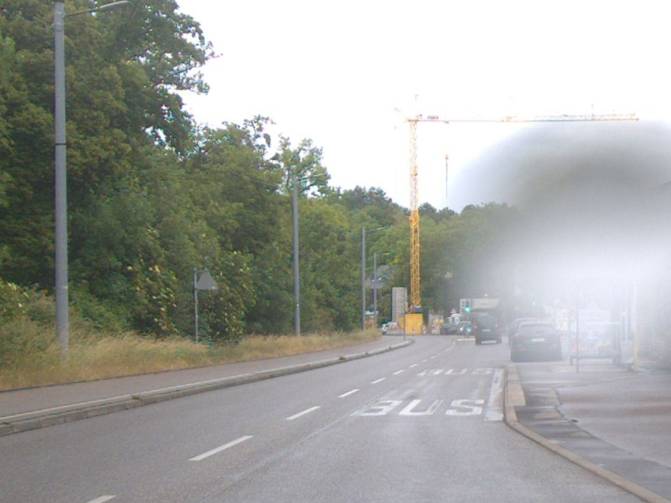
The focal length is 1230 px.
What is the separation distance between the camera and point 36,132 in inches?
1536

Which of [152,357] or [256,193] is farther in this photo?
[256,193]

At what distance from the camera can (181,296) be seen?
43.3 metres

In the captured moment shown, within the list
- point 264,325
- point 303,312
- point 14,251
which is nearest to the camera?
point 14,251

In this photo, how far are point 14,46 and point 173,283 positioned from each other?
11302mm

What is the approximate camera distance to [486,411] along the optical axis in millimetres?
19600

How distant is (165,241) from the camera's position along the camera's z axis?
44.4m

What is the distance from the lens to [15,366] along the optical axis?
26.3 meters

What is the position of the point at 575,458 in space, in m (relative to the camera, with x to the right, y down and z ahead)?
(2.57, 2.12, 12.97)

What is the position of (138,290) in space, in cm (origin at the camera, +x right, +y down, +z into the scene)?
(-630, 123, 4053)

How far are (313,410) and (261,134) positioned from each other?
2392 inches

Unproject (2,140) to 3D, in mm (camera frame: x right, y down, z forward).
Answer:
(-10502, -3326, 40837)

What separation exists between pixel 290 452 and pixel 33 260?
25793 mm

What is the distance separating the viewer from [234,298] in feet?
171

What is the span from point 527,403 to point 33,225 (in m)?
23.1

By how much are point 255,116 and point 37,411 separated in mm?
61582

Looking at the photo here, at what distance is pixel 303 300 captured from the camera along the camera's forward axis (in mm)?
75146

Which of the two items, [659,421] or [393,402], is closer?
[659,421]

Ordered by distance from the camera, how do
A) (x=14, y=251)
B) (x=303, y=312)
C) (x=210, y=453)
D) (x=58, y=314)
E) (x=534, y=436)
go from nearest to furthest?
(x=210, y=453) < (x=534, y=436) < (x=58, y=314) < (x=14, y=251) < (x=303, y=312)

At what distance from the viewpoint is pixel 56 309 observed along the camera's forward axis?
108 feet

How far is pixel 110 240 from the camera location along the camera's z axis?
40.8 meters

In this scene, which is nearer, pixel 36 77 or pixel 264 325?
pixel 36 77

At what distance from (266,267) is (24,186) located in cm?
2626
